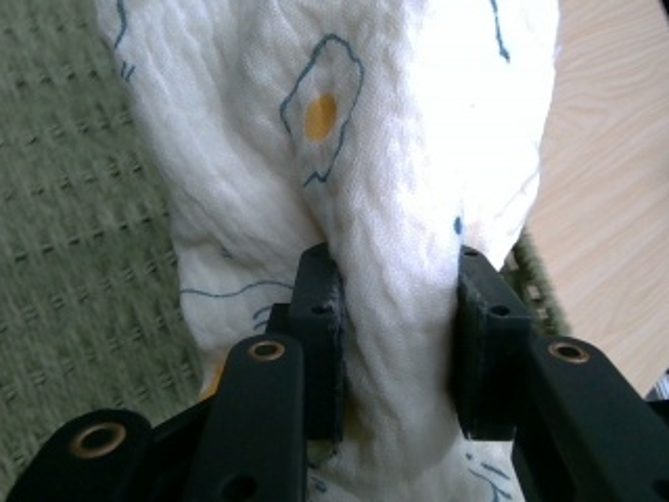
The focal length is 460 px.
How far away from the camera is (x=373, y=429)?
3.52 inches

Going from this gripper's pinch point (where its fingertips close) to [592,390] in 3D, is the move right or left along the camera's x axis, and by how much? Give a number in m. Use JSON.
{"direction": "right", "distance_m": 0.022}

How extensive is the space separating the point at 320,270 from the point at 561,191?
1.176 ft

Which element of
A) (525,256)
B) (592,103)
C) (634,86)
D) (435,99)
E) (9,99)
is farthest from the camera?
(634,86)

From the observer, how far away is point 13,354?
0.188 metres

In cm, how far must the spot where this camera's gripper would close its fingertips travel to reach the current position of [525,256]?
8.9

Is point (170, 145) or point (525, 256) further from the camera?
point (525, 256)

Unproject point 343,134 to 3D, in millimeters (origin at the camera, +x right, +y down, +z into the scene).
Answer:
(2, -22, 86)

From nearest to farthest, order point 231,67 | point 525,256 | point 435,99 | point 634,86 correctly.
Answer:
point 435,99 < point 231,67 < point 525,256 < point 634,86

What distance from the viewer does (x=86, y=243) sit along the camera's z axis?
0.683ft

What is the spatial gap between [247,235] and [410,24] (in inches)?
2.26

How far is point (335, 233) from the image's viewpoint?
0.089 metres

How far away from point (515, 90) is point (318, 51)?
0.168ft

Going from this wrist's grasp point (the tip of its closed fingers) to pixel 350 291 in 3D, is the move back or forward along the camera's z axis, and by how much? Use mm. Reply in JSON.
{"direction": "back", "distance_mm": 26}

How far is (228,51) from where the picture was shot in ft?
0.333

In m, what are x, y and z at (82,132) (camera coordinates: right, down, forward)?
(-0.118, -0.056, 0.216)

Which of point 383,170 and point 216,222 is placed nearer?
point 383,170

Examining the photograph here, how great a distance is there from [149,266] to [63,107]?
3.29 inches

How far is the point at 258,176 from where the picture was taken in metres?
0.106

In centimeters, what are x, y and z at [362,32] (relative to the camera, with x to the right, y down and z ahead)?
(0.5, -4.0, 8.3)

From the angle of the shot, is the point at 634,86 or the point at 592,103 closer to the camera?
the point at 592,103

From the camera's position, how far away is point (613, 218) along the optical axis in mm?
413

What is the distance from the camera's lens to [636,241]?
0.424 m

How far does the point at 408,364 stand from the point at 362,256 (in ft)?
0.074

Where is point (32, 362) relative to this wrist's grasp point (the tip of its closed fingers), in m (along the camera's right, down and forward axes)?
(-0.138, 0.039, 0.077)

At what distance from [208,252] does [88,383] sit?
12.3 cm

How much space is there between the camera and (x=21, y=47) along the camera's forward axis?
21.1 centimetres
